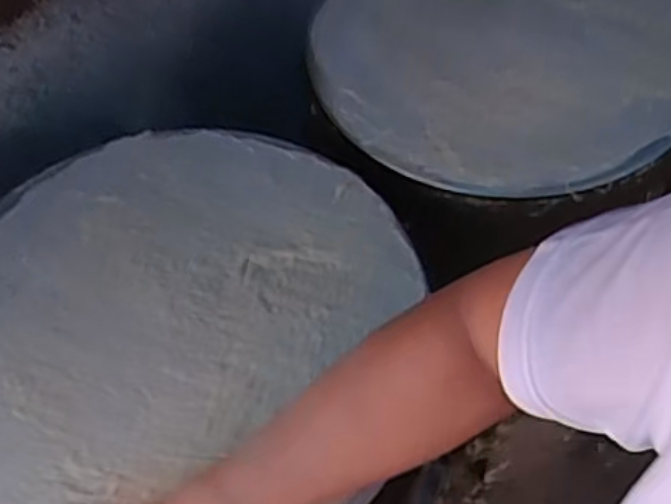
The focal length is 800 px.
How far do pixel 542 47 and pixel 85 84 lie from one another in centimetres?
44.9

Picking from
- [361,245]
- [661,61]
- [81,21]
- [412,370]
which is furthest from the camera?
[81,21]

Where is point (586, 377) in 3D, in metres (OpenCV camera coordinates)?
(0.099, 0.049, 0.307)

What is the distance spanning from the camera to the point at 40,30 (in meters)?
0.767

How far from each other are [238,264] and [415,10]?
0.316m

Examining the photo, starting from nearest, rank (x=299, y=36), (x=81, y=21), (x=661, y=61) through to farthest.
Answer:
(x=661, y=61), (x=81, y=21), (x=299, y=36)

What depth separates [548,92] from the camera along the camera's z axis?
0.700 m

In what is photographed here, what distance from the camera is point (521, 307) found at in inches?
13.24

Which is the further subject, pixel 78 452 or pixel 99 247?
pixel 99 247

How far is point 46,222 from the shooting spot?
657 mm

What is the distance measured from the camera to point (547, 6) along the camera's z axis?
2.453ft

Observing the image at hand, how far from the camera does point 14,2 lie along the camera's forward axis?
73.4 centimetres

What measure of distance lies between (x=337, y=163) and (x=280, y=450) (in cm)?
32.4

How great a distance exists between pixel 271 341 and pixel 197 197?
0.490 ft

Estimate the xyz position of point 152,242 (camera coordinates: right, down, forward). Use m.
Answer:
(-0.139, -0.007, 0.635)

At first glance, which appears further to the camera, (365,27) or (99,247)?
(365,27)

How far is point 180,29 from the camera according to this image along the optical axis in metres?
0.886

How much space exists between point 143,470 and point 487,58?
0.454 m

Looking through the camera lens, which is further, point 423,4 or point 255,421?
point 423,4

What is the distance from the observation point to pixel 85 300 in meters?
0.612

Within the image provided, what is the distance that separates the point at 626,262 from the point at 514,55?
0.485 metres

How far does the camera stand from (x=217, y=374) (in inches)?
22.55

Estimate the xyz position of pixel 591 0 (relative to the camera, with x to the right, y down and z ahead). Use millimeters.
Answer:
(240, -237, 738)
